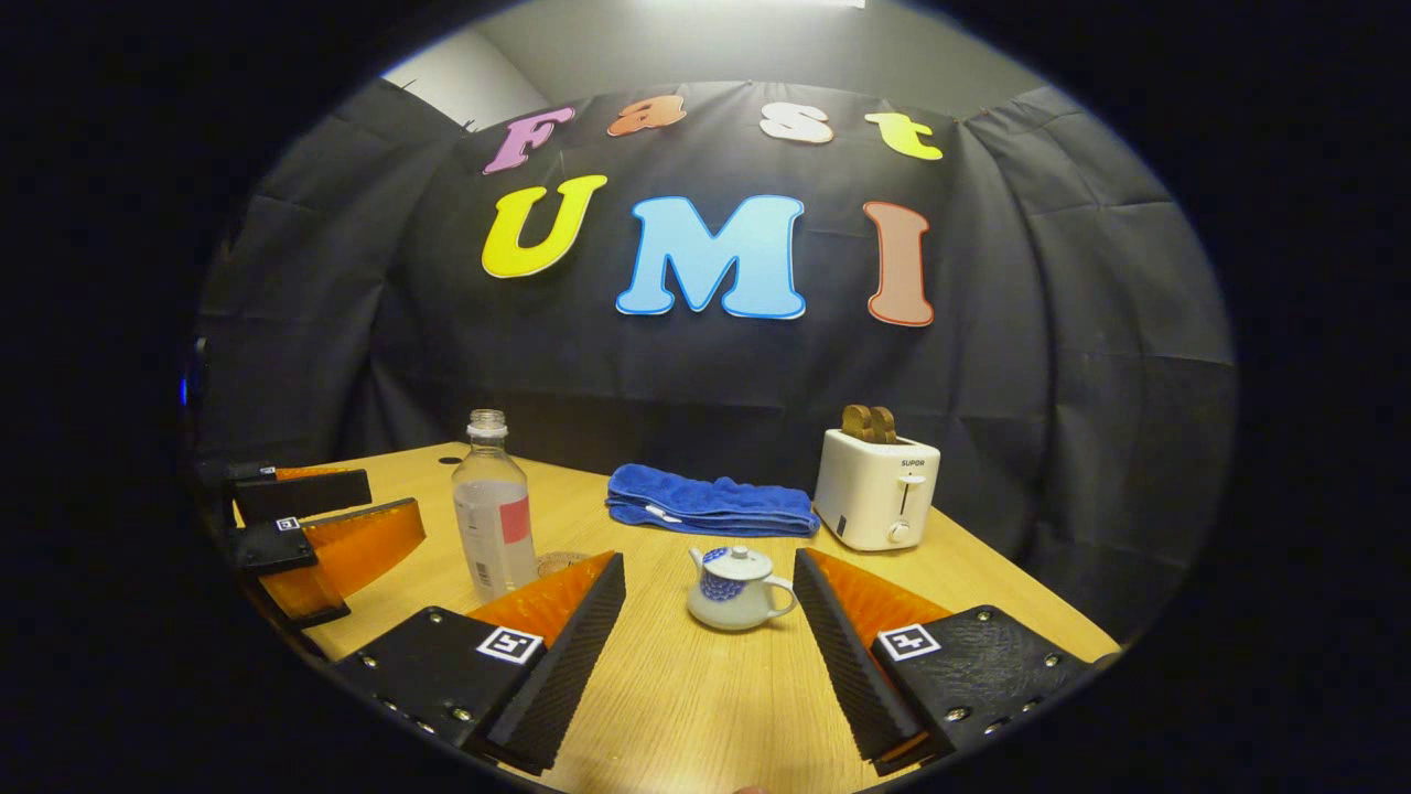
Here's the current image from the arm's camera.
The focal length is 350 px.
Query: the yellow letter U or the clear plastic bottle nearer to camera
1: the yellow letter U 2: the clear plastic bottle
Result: 2
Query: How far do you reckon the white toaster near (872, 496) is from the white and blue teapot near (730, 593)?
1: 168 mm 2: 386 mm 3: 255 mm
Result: 3
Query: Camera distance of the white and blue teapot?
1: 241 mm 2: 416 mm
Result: 1
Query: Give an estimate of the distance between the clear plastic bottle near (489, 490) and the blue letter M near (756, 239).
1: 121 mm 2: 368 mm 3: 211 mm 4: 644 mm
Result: 4
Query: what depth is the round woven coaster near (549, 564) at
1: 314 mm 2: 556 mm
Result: 1
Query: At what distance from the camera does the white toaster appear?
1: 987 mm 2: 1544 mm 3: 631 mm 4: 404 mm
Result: 4
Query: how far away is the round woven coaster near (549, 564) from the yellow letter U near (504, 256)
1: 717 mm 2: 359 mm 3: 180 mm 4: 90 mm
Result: 1
